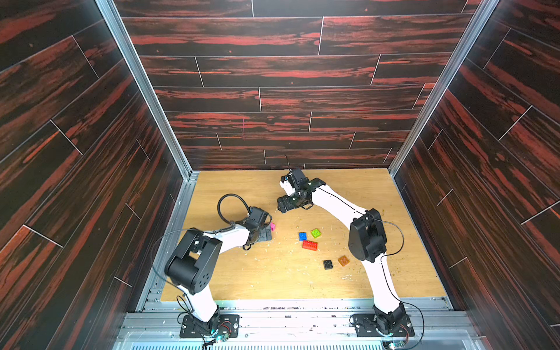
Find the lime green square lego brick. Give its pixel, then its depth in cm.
(315, 232), 96.9 cm
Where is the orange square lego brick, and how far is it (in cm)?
(343, 260), 89.0 cm
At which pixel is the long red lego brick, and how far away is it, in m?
(309, 245), 0.933 m
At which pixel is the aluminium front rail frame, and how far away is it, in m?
(265, 324), 0.766 m
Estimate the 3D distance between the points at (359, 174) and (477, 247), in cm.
62.0
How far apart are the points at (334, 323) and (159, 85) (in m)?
1.138
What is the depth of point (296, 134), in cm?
103.6
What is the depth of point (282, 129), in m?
1.027
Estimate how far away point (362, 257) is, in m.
0.591
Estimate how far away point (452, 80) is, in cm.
83.1
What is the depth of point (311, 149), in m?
1.133
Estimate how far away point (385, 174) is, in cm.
121.8
